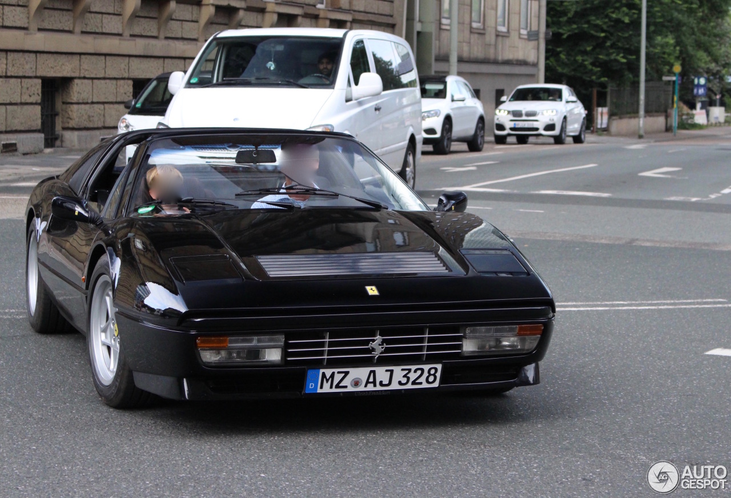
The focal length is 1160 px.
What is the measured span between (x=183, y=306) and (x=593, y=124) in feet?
155

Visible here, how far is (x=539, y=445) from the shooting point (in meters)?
4.54

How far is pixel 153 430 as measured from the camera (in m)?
4.61

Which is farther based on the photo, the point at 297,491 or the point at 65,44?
the point at 65,44

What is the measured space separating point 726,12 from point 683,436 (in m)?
64.9

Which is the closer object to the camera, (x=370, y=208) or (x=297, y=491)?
(x=297, y=491)

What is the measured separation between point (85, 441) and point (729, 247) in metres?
8.62

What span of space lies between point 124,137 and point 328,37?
24.8 feet

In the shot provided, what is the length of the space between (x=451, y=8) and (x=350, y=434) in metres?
32.1

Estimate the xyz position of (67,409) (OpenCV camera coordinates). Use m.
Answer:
(-1.28, 0.69, 4.95)

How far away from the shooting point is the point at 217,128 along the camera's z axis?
5898 millimetres

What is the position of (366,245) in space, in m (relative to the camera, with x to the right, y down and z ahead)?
(0.00, -0.01, 4.87)

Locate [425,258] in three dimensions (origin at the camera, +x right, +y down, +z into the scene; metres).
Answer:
(0.25, 0.04, 4.81)

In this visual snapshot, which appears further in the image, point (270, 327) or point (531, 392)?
point (531, 392)

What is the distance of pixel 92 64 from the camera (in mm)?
24875

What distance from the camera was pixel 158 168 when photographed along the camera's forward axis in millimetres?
5465

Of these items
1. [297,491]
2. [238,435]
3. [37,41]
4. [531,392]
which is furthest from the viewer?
[37,41]

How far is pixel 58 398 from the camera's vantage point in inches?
203

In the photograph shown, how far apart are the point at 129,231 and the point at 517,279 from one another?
165 cm

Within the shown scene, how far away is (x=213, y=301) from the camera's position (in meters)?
4.30

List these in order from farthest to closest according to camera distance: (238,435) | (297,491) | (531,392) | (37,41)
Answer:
(37,41)
(531,392)
(238,435)
(297,491)

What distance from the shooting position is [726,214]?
15141mm

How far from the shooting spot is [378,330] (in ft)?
14.6
